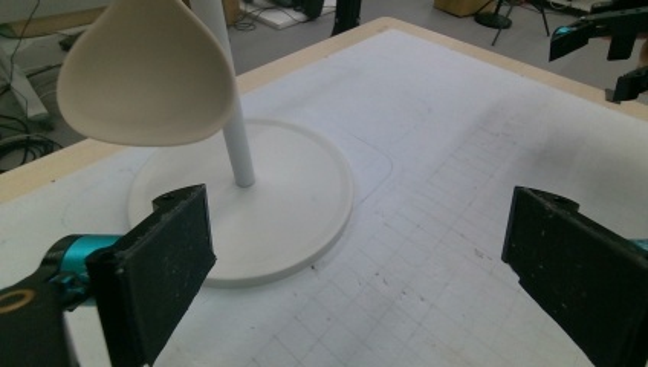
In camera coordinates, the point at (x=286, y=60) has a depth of 559 mm.
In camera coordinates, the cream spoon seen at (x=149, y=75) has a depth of 172 mm.
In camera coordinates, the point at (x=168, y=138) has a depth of 168 mm.
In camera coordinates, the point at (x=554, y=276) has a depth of 78 mm.
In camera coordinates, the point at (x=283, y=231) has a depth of 281 mm.
